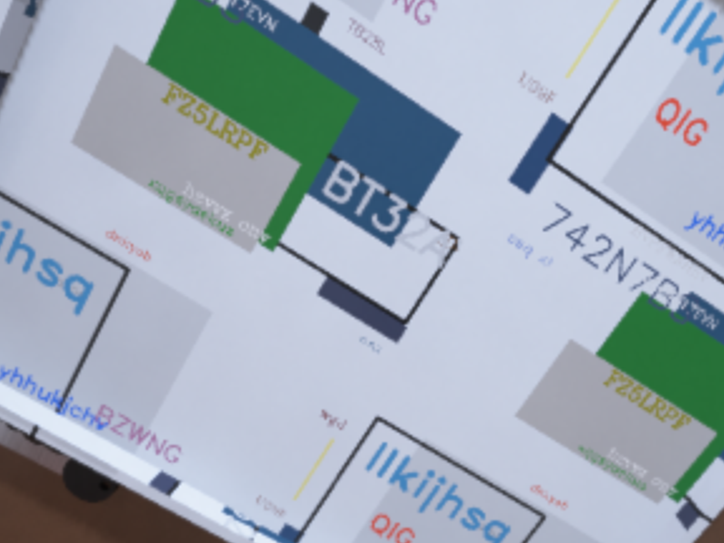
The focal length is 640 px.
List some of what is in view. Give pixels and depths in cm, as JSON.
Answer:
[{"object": "key", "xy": [54, 461], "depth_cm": 23.0}, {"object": "tray", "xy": [431, 182], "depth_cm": 20.2}]

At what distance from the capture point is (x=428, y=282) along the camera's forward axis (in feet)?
0.677

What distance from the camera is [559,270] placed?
201mm

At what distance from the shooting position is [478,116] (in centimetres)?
19.8

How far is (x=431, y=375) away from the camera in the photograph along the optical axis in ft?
0.690

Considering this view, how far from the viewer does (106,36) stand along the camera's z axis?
0.682 ft
